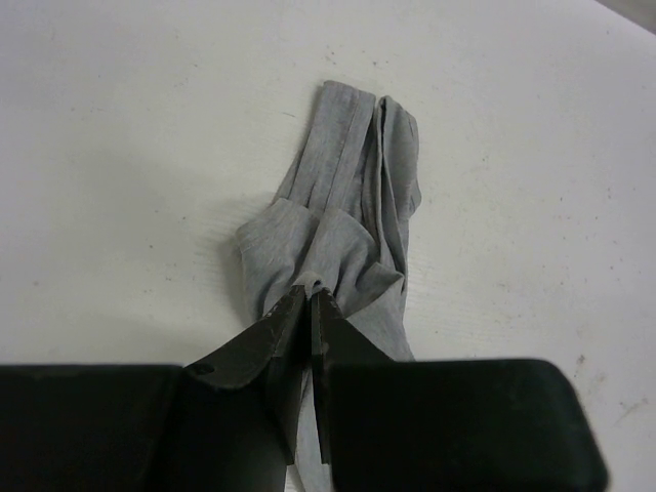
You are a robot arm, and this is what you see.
sensor-to-pixel 342,329 distance	0.10 m
pixel 93,43 / pixel 40,309 distance	0.18 m
distance from camera to pixel 93,43	0.27 m
line length pixel 247,365 to pixel 342,329	0.03 m
depth reading for pixel 403,171	0.33 m
